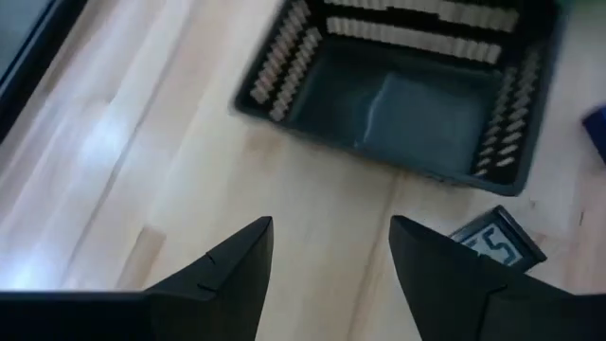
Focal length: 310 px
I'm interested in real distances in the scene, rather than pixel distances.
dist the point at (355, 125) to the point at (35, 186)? approximately 27cm
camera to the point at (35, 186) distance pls approximately 26cm
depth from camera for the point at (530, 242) approximately 16cm
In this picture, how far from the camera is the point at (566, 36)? approximately 20cm
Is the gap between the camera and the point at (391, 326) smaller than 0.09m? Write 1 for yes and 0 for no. 0
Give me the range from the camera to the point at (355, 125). approximately 21cm
